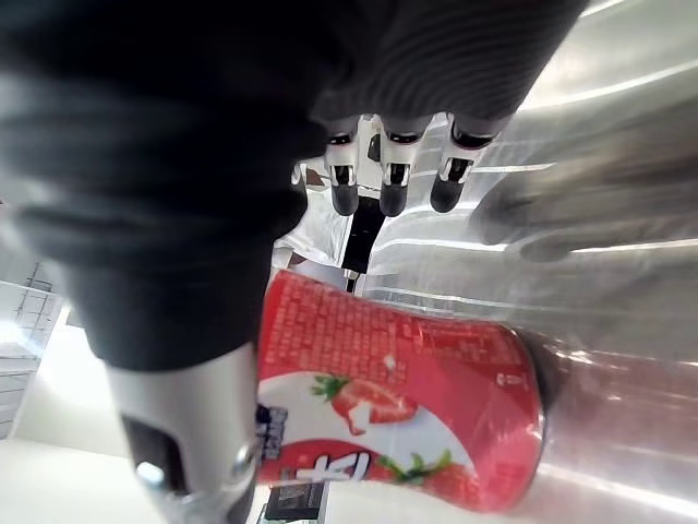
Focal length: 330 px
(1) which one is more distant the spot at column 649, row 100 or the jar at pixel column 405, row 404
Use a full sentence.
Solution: Ranking the spot at column 649, row 100 and the jar at pixel column 405, row 404 by depth, the farther comes out as the spot at column 649, row 100.
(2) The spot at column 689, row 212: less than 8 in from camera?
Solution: Yep
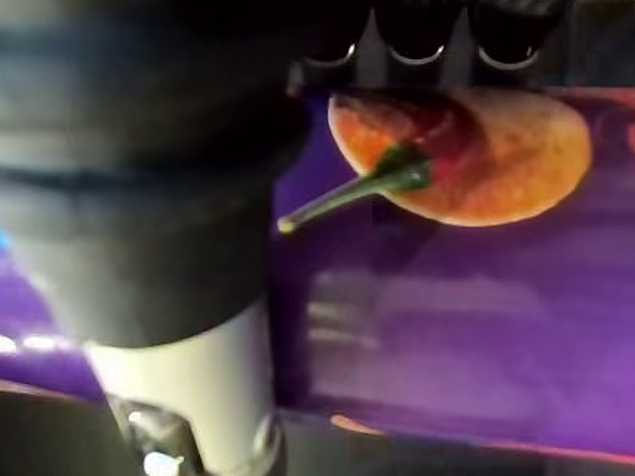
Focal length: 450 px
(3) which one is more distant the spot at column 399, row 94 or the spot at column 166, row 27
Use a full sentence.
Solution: Ranking the spot at column 399, row 94 and the spot at column 166, row 27 by depth, the farther comes out as the spot at column 399, row 94.
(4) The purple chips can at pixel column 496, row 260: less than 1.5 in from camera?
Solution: Nope
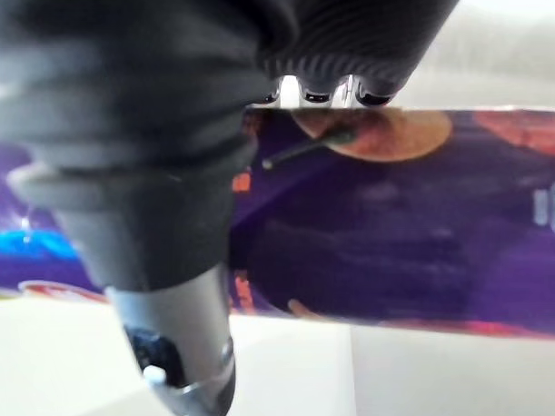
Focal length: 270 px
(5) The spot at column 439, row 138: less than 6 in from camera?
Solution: Yep
